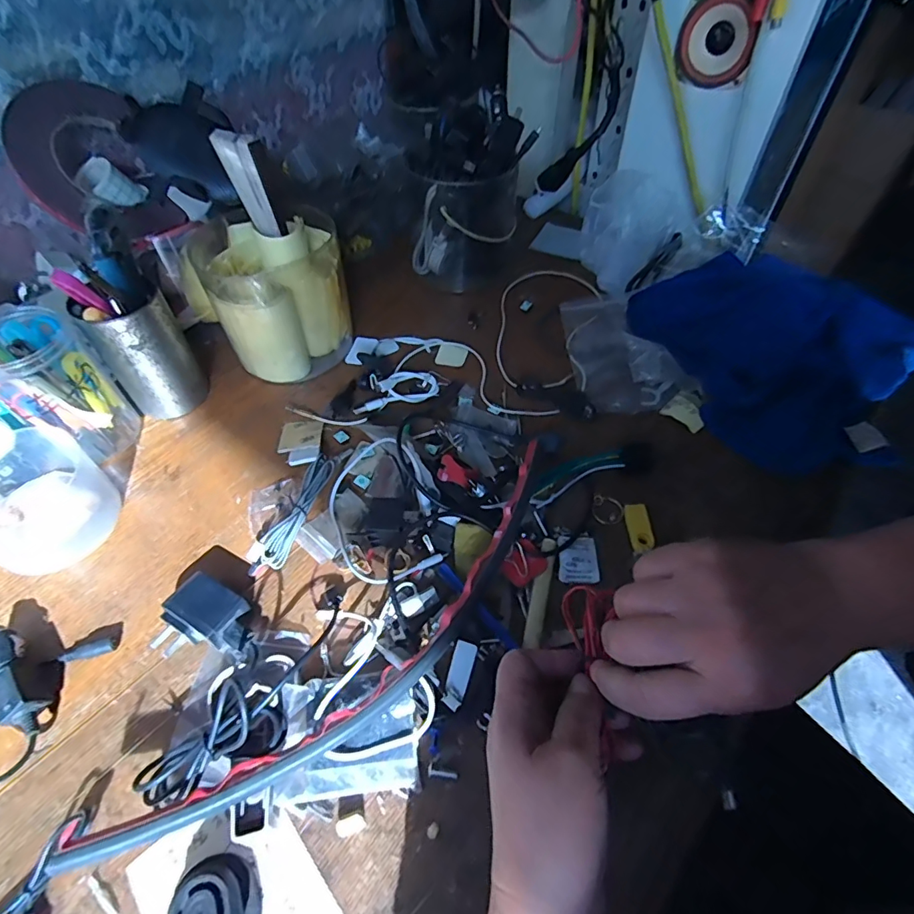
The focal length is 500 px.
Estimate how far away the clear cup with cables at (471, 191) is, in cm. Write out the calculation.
Opposite edges: (496, 89), (449, 291)
Real span ≈ 24.0 cm
Span in pixels = √((496 − 449)² + (291 − 89)²) = 207 px
Distance from the camera = focal length × real span ÷ span in pixels = 500 × 24.0 ÷ 207 = 58.0 cm
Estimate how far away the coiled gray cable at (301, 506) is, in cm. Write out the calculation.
Opposite edges: (324, 453), (259, 572)
Real span ≈ 10.9 cm
Span in pixels = √((324 − 259)² + (572 − 453)²) = 136 px
Distance from the camera = focal length × real span ÷ span in pixels = 500 × 10.9 ÷ 136 = 40.1 cm
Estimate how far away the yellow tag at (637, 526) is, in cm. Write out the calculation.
Opposite edges: (633, 504), (645, 553)
Real span ≈ 3.9 cm
Span in pixels = √((645 − 633)² + (553 − 504)²) = 50 px
Distance from the camera = focal length × real span ÷ span in pixels = 500 × 3.9 ÷ 50 = 39.0 cm
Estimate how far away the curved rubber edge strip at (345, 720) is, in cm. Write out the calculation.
Opposite edges: (44, 869), (539, 457)
Real span ≈ 42.3 cm
Span in pixels = √((539 − 44)² + (869 − 457)²) = 644 px
Distance from the camera = focal length × real span ÷ span in pixels = 500 × 42.3 ÷ 644 = 32.8 cm
